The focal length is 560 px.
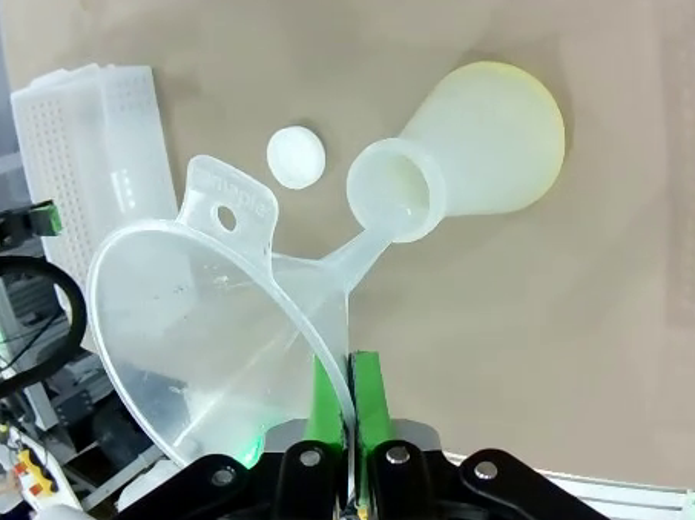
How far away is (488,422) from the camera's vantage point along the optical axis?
471 millimetres

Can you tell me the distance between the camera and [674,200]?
0.326 m

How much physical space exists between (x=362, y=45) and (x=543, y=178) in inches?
6.76

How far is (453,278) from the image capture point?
439mm

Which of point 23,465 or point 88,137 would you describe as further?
point 23,465

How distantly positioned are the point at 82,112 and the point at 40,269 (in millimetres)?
205

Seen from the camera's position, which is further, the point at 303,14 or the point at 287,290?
the point at 303,14

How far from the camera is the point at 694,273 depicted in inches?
13.15

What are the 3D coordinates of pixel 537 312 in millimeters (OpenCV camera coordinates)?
(146, 41, 410)

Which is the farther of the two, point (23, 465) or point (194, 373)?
point (23, 465)

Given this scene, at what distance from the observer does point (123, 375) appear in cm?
17.9

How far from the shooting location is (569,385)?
0.416m

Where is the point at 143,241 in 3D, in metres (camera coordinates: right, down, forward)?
(-0.061, -0.005, 0.159)

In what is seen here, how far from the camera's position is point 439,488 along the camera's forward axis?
0.105 meters

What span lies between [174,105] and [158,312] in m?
0.410

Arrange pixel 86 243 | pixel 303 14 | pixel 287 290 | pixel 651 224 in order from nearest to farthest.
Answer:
pixel 287 290 < pixel 651 224 < pixel 303 14 < pixel 86 243

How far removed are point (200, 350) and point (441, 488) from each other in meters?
0.109

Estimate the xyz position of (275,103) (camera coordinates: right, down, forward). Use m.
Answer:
(-0.062, -0.135, 0.467)

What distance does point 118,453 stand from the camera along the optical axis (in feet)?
6.977

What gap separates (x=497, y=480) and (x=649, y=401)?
356 millimetres

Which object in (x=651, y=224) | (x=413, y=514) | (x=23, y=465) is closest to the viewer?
(x=413, y=514)

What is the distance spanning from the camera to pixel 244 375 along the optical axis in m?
0.188
